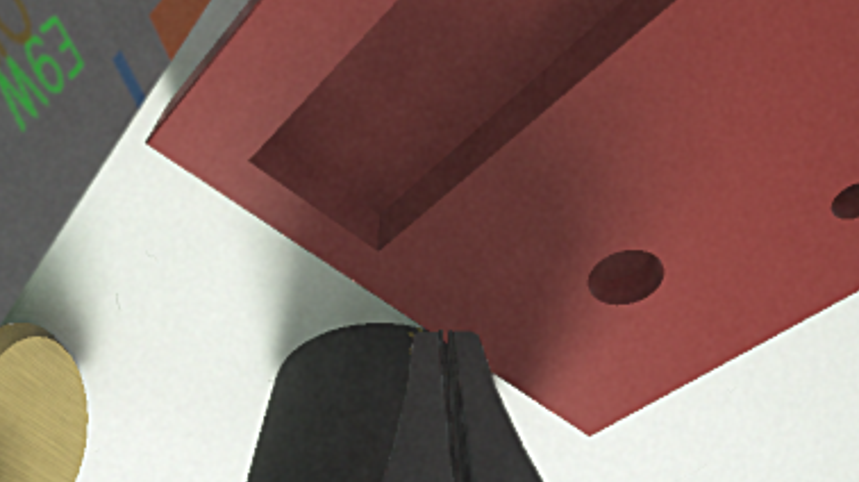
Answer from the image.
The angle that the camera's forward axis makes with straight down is 39°.
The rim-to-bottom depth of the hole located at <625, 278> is 9 mm.
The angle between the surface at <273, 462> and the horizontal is 86°.
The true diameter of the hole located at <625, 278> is 16 mm.
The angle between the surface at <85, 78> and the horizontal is 90°.
